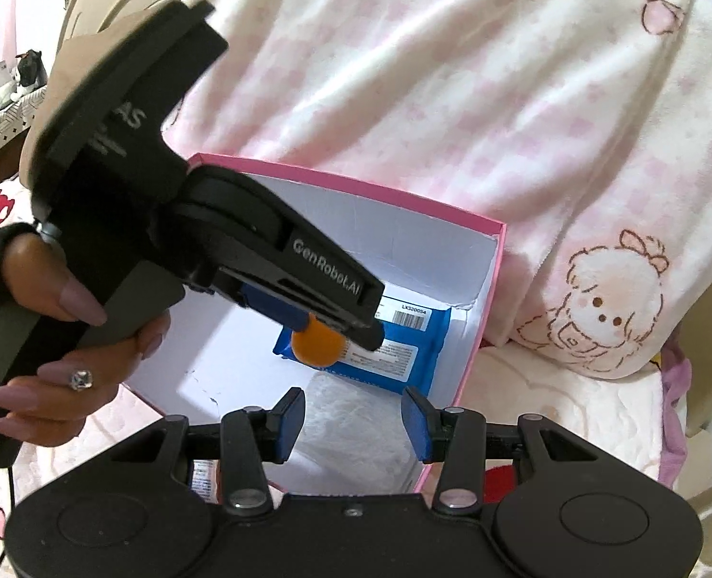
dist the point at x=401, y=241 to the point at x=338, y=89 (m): 0.13
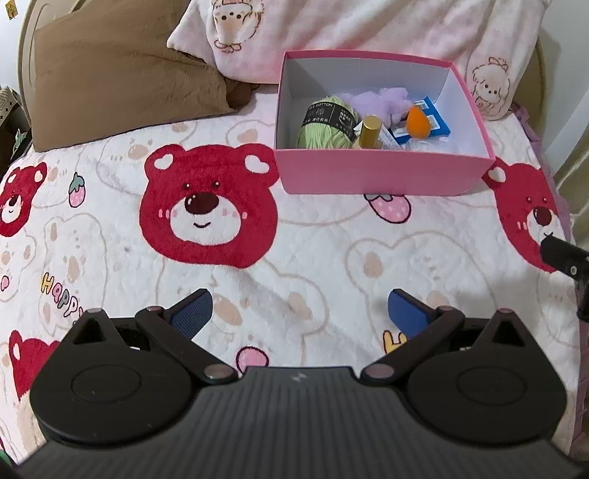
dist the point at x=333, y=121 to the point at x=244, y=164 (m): 0.15
